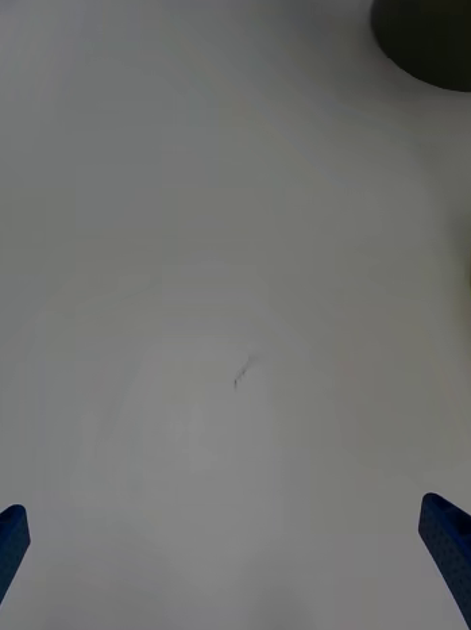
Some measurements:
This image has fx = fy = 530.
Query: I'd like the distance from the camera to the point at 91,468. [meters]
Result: about 0.306m
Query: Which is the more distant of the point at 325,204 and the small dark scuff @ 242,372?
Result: the point at 325,204
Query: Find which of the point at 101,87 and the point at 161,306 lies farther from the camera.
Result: the point at 101,87
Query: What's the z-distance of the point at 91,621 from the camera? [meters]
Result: about 0.269m
